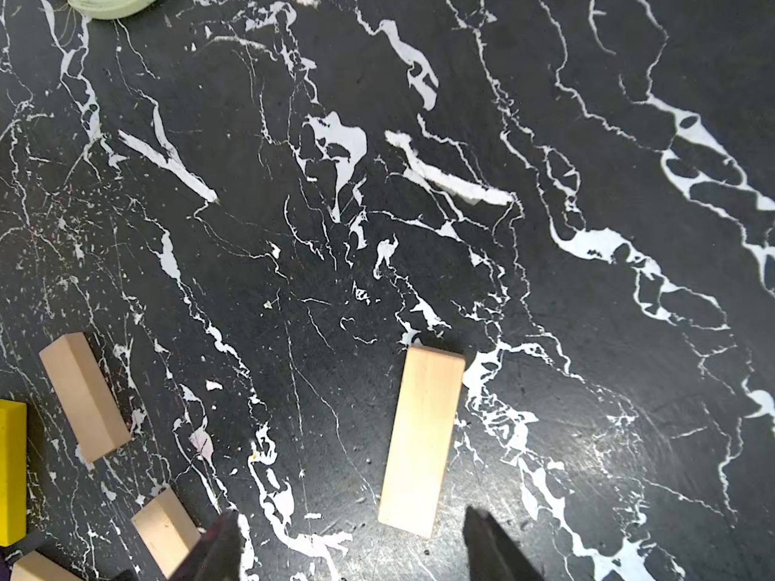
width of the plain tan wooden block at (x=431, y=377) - 3.0 cm
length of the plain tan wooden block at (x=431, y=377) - 9.1 cm
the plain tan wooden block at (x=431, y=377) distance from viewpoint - 20.5 cm
